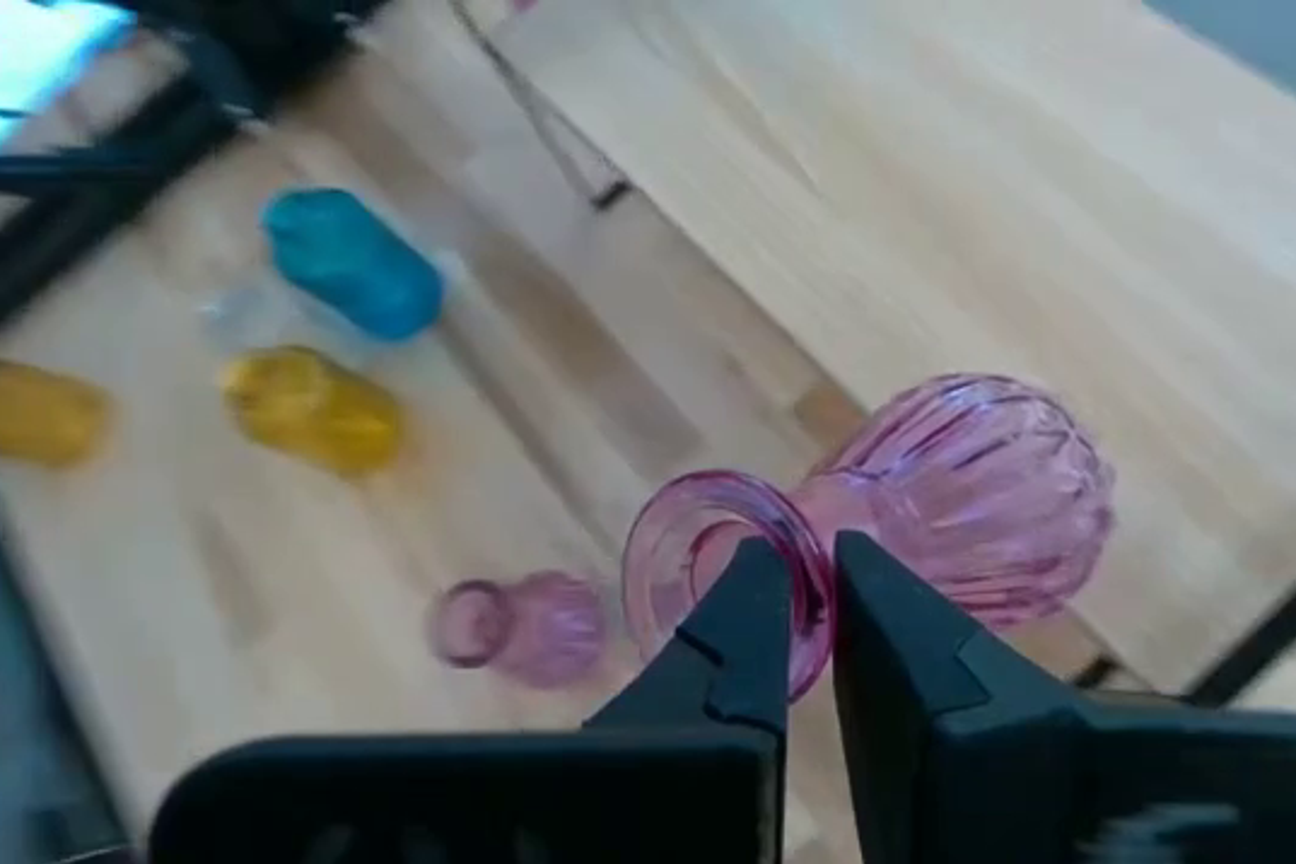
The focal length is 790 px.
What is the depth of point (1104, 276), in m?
0.283
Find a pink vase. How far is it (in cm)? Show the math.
Location: (520, 628)
Endpoints: (517, 582), (517, 679)
Apparent size = 679 - 582 = 97 px
Real size ≈ 4.7 cm
Depth = focal length · real size / apparent size = 790 · 4.7 / 97 = 38.3 cm
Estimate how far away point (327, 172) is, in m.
0.577
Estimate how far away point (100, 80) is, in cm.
65.6
